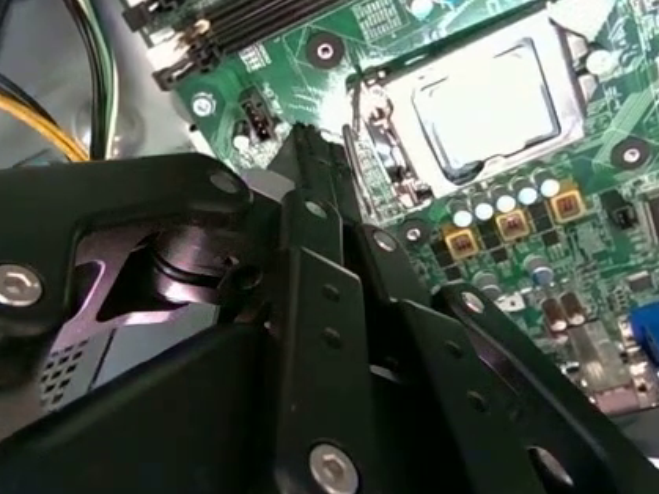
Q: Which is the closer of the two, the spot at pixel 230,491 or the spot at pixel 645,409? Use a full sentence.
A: Of the spot at pixel 230,491 and the spot at pixel 645,409, the camera is closer to the spot at pixel 230,491.
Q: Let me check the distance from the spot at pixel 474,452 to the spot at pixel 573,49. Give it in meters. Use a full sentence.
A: Between the spot at pixel 474,452 and the spot at pixel 573,49, the distance is 0.151 m.
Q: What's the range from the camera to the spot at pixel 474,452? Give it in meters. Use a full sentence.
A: Measured from the camera, the spot at pixel 474,452 is 0.079 m away.
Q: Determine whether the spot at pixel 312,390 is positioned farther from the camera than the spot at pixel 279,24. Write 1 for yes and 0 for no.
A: 0
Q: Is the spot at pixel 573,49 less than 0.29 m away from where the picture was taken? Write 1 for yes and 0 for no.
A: 1
